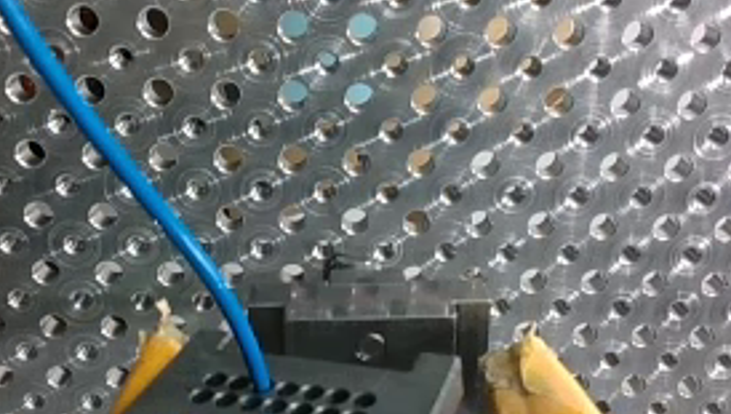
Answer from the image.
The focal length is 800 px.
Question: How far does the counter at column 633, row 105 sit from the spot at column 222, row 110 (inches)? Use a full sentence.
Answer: distance from the spot at column 222, row 110 to the counter at column 633, row 105 is roughly 5 in

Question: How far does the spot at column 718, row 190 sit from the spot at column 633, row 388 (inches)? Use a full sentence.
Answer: distance from the spot at column 633, row 388 to the spot at column 718, row 190 is roughly 3 in

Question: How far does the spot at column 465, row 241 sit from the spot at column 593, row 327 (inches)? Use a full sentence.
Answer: distance from the spot at column 593, row 327 to the spot at column 465, row 241 is roughly 2 in

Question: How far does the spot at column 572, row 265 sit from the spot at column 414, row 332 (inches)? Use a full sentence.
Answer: distance from the spot at column 414, row 332 to the spot at column 572, row 265 is roughly 5 in

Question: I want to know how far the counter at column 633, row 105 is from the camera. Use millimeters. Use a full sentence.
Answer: Relative to the camera, the counter at column 633, row 105 sits at a depth of 250 mm.

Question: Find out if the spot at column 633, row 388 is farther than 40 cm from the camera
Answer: nope

